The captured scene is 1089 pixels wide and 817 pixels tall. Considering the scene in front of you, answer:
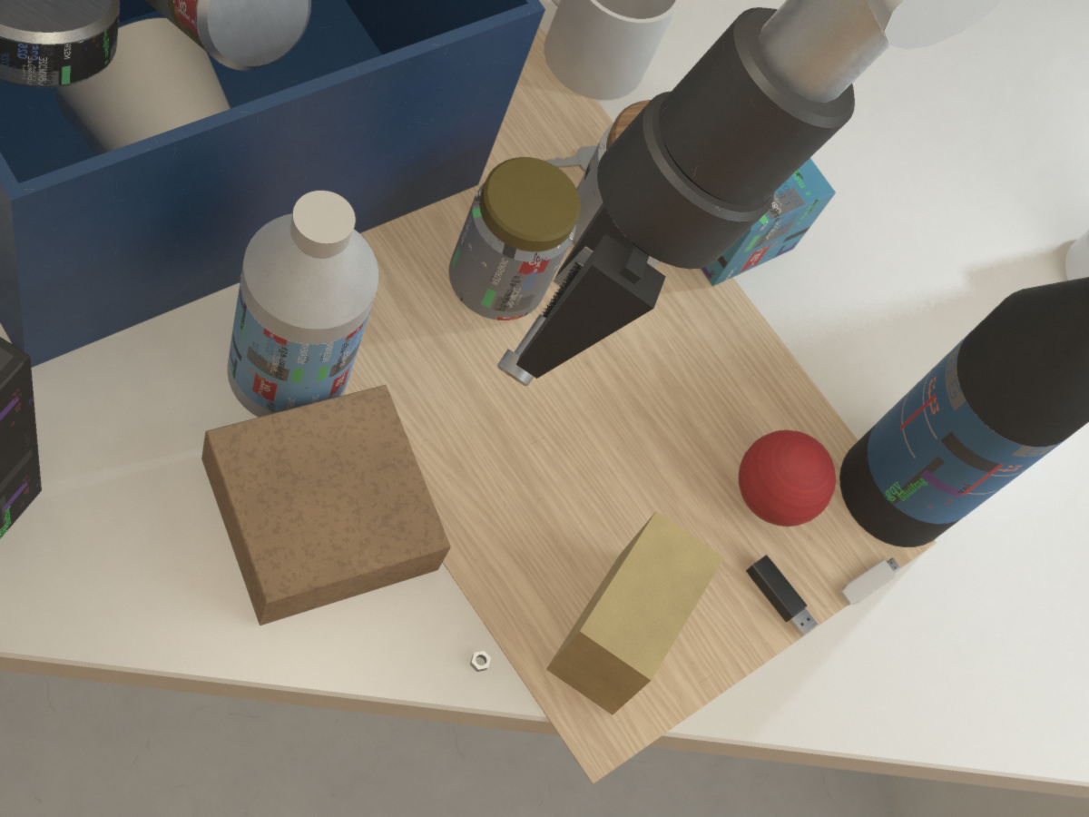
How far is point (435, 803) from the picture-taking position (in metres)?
1.417

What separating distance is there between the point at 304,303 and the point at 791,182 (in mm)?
341

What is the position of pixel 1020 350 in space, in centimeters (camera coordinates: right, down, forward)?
(23.8, -2.9, 77.3)

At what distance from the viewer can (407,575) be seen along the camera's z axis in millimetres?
842

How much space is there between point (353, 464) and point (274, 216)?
0.483ft

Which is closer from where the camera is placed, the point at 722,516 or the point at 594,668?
the point at 594,668

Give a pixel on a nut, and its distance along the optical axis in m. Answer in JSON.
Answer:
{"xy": [482, 655], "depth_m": 0.841}

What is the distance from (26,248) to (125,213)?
5.1 centimetres

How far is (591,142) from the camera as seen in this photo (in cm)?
101.5

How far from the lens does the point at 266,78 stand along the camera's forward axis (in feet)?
3.178

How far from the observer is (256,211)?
0.841 m

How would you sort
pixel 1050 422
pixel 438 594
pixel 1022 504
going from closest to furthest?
1. pixel 1050 422
2. pixel 438 594
3. pixel 1022 504

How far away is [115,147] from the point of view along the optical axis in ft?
2.791

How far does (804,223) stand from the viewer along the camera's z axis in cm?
98.0

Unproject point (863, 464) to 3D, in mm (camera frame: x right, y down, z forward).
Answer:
(190, 33, 919)

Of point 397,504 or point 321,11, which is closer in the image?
point 397,504

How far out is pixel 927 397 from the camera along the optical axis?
0.850 meters

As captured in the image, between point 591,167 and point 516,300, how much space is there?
0.093 m

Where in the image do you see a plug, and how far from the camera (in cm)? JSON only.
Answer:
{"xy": [869, 581], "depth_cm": 91.7}
